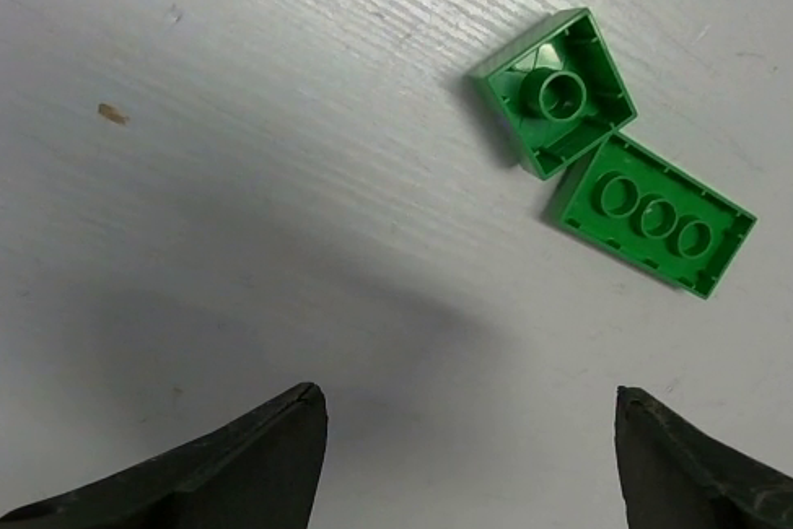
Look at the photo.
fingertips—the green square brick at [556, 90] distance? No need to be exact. approximately 9 cm
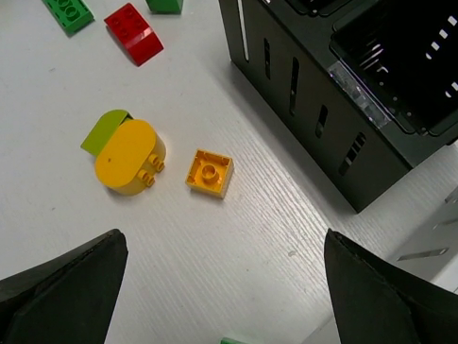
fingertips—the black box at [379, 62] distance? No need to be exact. approximately 24 cm
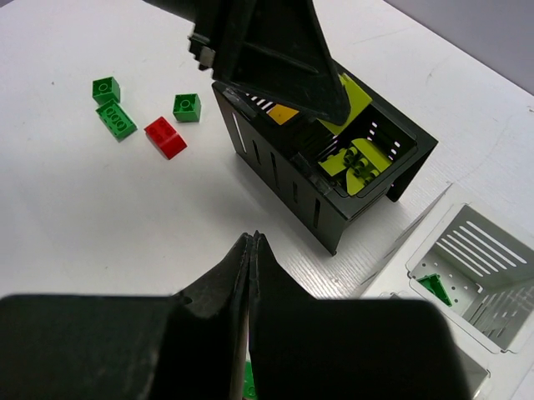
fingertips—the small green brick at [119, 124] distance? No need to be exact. approximately 40 cm
